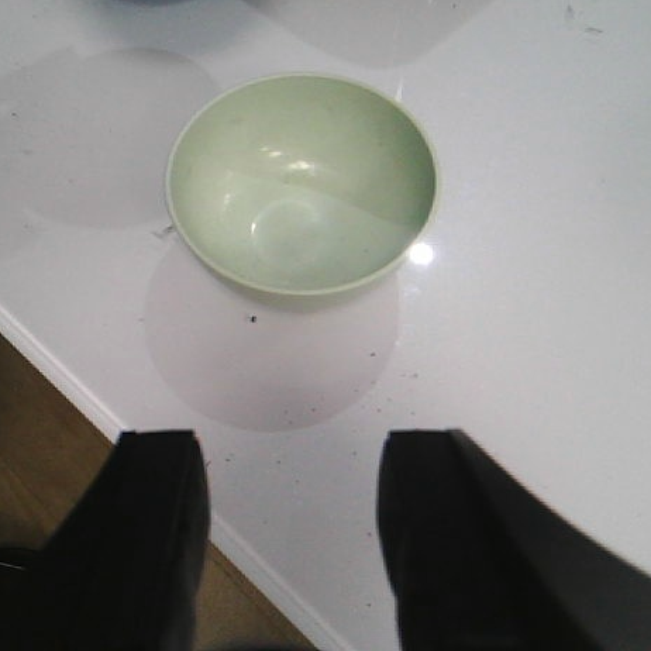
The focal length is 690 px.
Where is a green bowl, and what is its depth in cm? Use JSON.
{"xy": [303, 178], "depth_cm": 38.9}
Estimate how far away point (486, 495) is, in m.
0.091
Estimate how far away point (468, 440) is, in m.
0.107
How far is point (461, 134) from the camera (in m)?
0.426
